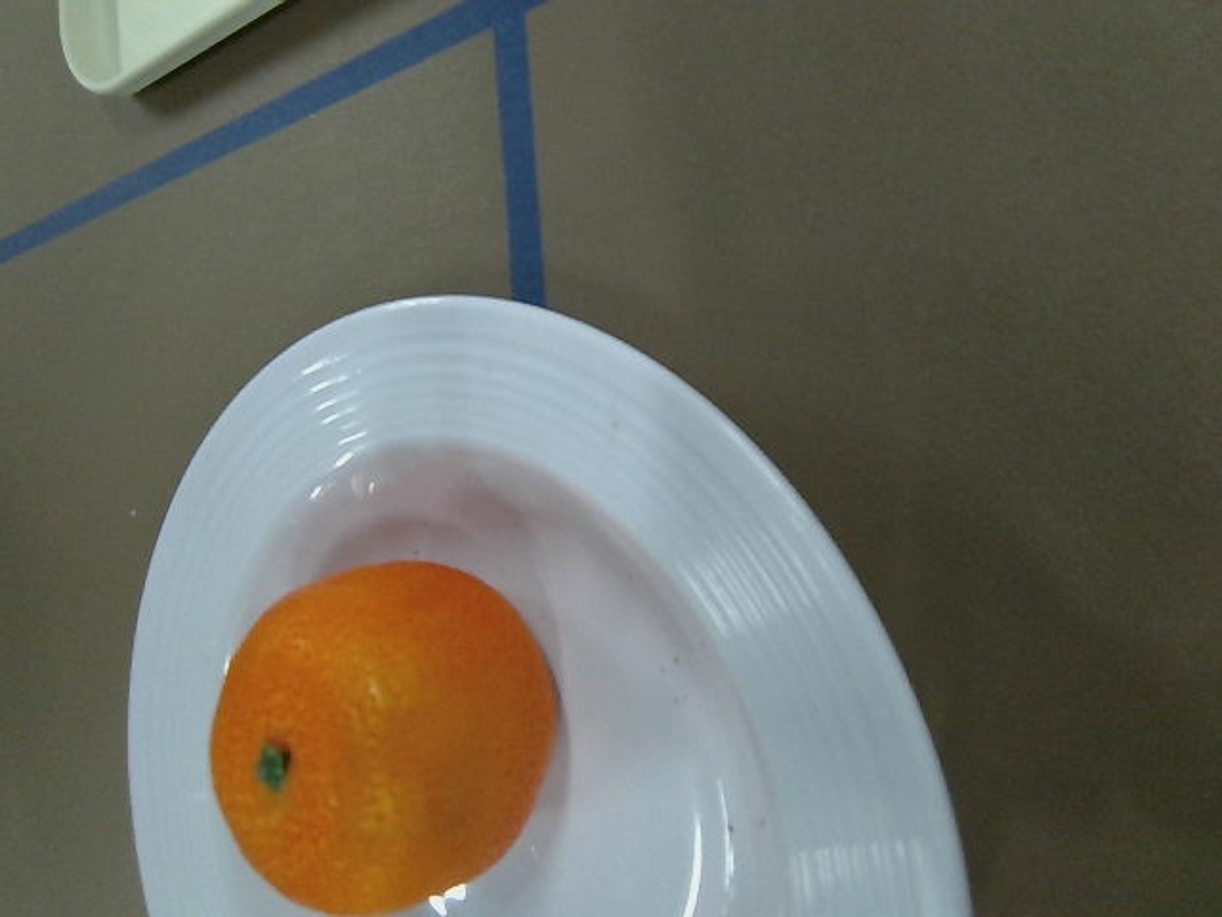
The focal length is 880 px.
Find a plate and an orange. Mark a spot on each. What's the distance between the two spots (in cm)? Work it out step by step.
Plate: at (745, 772), depth ≈ 16.2 cm
Orange: at (384, 726), depth ≈ 16.4 cm
Gap in the image plane ≈ 6.7 cm
Depth gap = 16.4 - 16.2 = 0.2 cm
Straight-line distance = sqrt(gap in the image plane^2 + depth gap^2) = sqrt(6.7^2 + 0.2^2) = 6.7 cm
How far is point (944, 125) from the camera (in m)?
0.16
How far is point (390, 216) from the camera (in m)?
0.24
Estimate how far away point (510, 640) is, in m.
0.19
